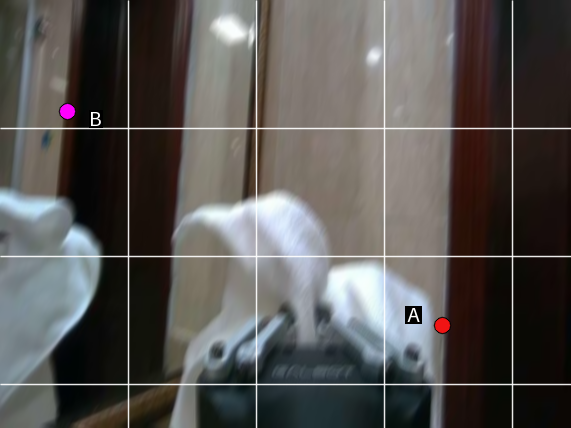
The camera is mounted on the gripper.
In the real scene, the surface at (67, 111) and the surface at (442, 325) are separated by 1573 mm, point to point.
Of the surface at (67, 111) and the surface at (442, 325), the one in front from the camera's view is the surface at (442, 325).
